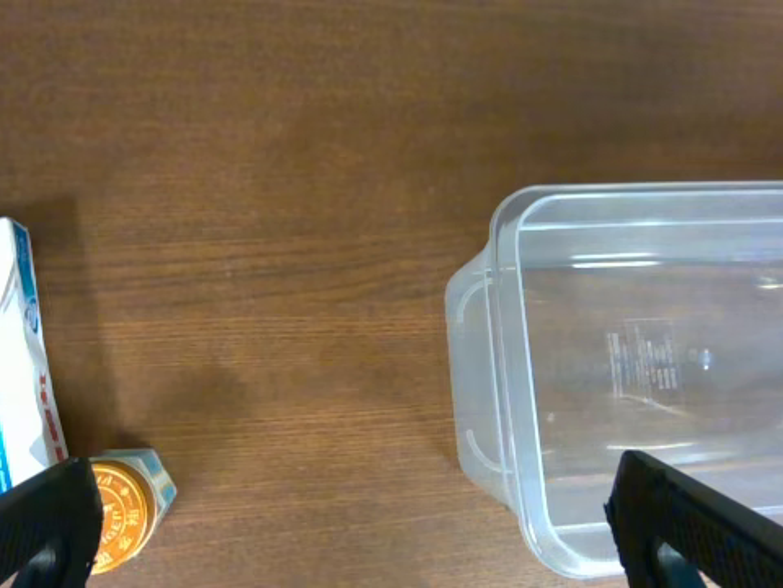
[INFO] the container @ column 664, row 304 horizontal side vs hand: right
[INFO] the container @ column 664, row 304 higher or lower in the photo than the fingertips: higher
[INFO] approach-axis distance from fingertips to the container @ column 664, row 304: 19.6 cm
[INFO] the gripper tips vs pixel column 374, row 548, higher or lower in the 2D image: higher
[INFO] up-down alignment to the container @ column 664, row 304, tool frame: 6.4 cm down
